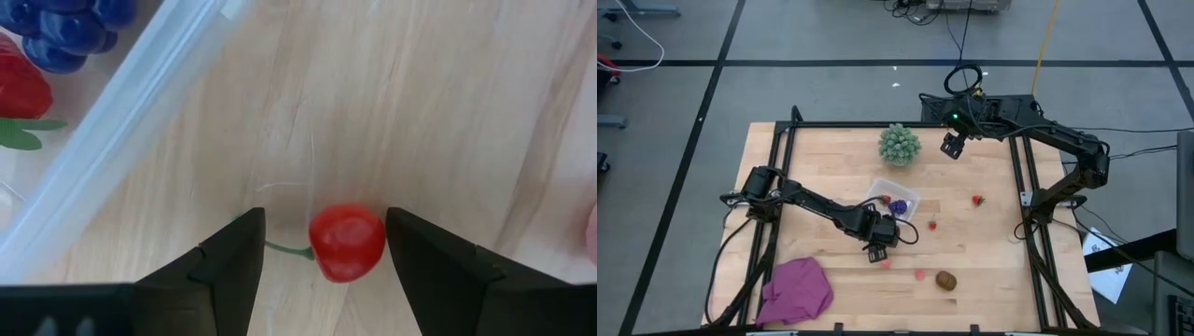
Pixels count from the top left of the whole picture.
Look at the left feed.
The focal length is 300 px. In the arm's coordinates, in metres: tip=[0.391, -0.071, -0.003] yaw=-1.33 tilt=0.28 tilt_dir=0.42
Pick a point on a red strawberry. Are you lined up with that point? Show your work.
Red strawberry: pixel (18, 89)
Where the gripper would land: (328, 223)
Offset right in the image ≈ -0.100 m
Offset up in the image ≈ 0.046 m
Image right, in the arm's axes = (cos(yaw), sin(yaw)) = (cos(-1.33), sin(-1.33)) = (0.238, -0.971)
Image up, in the arm's axes = (-sin(yaw), cos(yaw)) = (0.971, 0.238)
Move = offset right × image right + offset up × image up = -0.100 × (0.238, -0.971) + 0.046 × (0.971, 0.238) = (0.021, 0.108) m
Goal = tip + move = (0.391, -0.071) + (0.021, 0.108) = (0.412, 0.037) m
Distance to move = √(0.021² + 0.108²) = 0.110 m
Lined up (within 0.02 m)? 0.110 ≥ 0.02, so no
